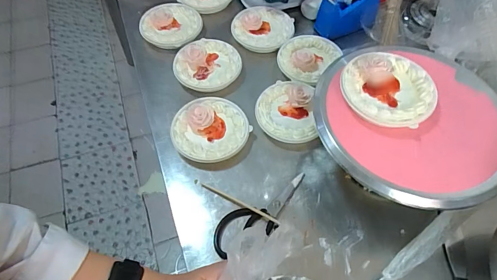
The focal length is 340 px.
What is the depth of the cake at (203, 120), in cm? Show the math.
Edges: (169, 130), (251, 130)
Real span ≈ 14.9 cm
Apparent span = 251 - 169 = 82 px
Depth = focal length * real span / apparent span = 340 * 14.9 / 82 = 61.8 cm
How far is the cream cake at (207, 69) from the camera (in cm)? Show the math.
Edges: (172, 65), (242, 65)
Real span ≈ 14.4 cm
Apparent span = 242 - 172 = 70 px
Depth = focal length * real span / apparent span = 340 * 14.4 / 70 = 69.9 cm
